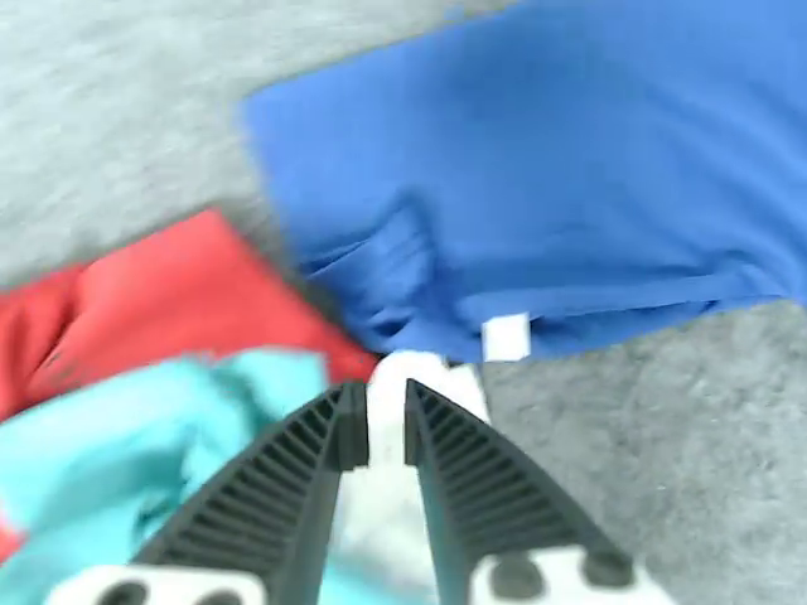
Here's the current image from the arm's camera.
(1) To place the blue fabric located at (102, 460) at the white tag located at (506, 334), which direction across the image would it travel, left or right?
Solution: right
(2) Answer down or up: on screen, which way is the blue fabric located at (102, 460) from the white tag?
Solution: down
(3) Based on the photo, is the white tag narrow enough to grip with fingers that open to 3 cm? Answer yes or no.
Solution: Yes
